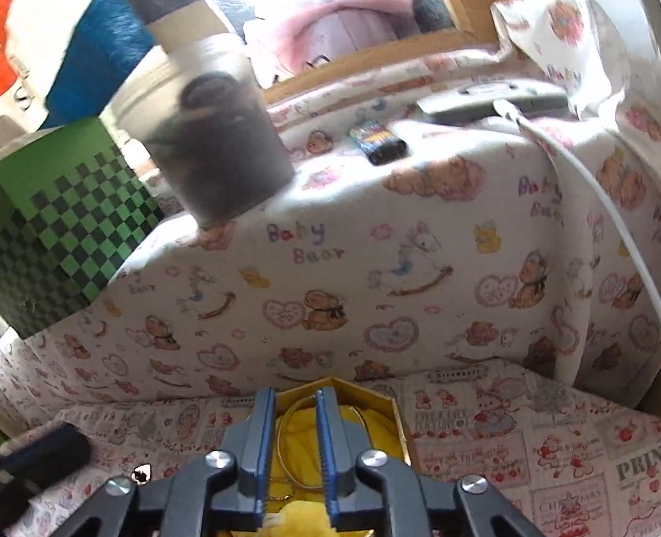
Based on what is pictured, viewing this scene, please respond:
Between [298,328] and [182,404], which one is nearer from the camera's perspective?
[298,328]

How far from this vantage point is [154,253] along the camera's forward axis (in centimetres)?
19.6

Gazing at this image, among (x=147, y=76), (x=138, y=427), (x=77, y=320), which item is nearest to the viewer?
(x=147, y=76)

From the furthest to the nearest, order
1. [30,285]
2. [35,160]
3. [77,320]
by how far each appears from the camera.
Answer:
[77,320]
[30,285]
[35,160]

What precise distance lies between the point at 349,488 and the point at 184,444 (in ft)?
0.756

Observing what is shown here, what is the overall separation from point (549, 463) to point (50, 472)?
0.841 ft

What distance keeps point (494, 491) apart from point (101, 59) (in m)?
0.312

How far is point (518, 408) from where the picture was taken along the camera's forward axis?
0.171m

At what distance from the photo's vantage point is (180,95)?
5.75 inches

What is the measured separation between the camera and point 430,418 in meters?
0.187

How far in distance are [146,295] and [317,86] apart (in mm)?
219

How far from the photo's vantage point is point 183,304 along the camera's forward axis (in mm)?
208

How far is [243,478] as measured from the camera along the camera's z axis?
66 mm

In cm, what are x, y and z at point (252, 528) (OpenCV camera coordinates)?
(-1.7, 6.0, 5.7)

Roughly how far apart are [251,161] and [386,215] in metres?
0.084

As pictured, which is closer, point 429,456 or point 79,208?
point 429,456

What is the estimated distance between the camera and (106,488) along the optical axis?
4.9cm

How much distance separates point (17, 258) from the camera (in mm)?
163

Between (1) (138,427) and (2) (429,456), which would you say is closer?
(2) (429,456)

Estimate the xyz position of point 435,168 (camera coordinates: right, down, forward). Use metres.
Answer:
(0.049, -0.047, 0.143)

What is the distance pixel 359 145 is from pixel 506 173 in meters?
0.086

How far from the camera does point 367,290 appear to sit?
0.185m

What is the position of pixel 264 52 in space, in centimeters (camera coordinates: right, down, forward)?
(-6.1, -23.0, 28.7)
